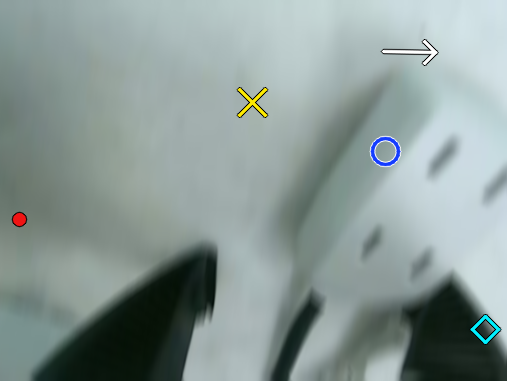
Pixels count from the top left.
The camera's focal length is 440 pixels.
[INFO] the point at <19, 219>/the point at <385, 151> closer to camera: the point at <385, 151>
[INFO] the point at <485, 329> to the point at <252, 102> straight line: 7 centimeters
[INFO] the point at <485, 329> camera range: 10 centimeters
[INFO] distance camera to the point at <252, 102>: 11 centimeters
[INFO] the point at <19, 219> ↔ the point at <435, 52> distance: 12 centimeters
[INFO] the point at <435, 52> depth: 10 centimeters
